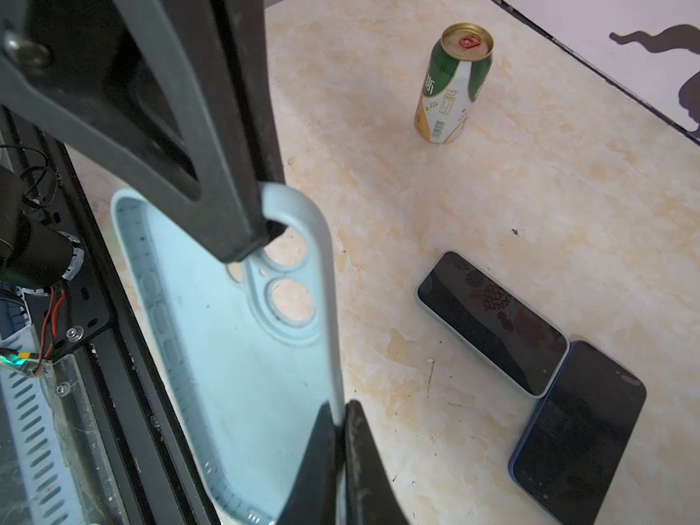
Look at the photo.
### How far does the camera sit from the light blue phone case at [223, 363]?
around 111 mm

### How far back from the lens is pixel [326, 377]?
around 84 mm

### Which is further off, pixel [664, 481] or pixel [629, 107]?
pixel [629, 107]

